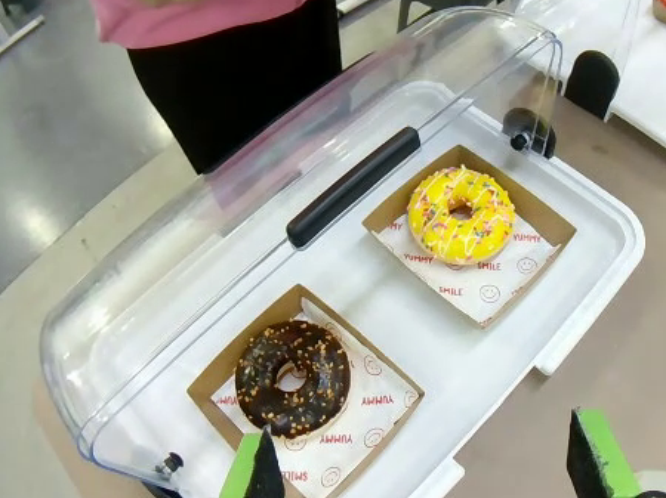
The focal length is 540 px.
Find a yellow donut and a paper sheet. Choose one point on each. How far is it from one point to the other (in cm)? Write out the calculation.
Yellow donut: pixel (456, 240), depth ≈ 45.0 cm
Paper sheet: pixel (317, 460), depth ≈ 39.6 cm
Offset in the image plane ≈ 20.7 cm
Depth offset = 45.0 - 39.6 = 5.4 cm
Distance = √(offset in the image plane² + depth offset²) = √(20.7² + 5.4²) = 21.4 cm
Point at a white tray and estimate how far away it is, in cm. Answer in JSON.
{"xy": [465, 365], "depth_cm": 43.1}
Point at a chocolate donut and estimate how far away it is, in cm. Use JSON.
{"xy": [295, 413], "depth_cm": 38.4}
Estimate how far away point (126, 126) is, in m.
1.809
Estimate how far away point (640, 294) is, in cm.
46.2
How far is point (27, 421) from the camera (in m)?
1.283
